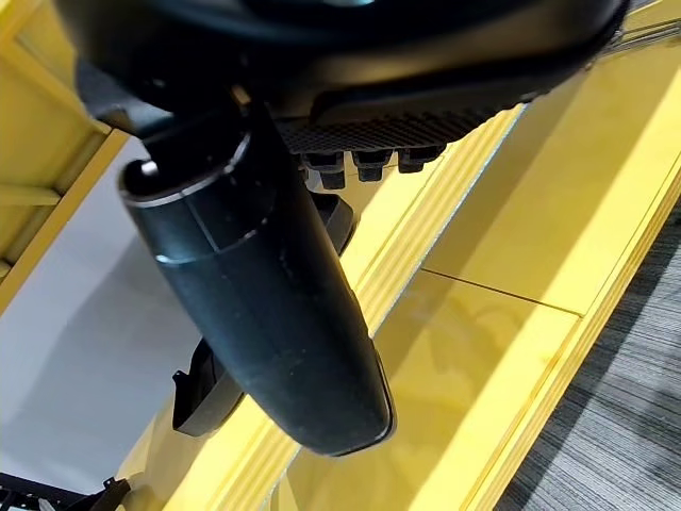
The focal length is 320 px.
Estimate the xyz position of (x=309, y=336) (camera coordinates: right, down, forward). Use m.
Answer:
(-0.007, 0.018, 0.080)

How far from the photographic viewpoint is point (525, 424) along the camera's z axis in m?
0.53

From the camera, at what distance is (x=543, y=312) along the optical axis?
606 mm

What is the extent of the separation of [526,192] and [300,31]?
35.13 inches

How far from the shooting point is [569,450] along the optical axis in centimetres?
62.3

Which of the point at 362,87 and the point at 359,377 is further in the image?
the point at 359,377

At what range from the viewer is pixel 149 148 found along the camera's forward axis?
0.06 meters

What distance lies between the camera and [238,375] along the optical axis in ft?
0.27

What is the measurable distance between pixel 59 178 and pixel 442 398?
0.84m

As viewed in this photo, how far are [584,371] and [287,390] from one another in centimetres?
81.7

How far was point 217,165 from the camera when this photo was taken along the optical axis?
0.06 meters

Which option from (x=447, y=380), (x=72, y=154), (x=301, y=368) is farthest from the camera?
(x=447, y=380)

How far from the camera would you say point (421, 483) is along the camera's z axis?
23.67 inches

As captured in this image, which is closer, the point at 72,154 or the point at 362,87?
the point at 362,87

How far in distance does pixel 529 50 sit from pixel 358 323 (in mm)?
68

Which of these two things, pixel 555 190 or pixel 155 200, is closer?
pixel 155 200

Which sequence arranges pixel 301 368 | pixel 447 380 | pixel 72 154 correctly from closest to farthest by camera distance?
pixel 301 368 < pixel 72 154 < pixel 447 380

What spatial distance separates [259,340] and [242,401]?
41.3 cm

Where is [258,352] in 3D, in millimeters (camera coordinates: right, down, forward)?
(-20, 22, 79)

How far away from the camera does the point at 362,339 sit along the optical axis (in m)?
0.09

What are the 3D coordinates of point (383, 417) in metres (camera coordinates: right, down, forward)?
(0.015, 0.050, 0.106)

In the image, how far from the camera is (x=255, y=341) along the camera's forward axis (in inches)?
3.03
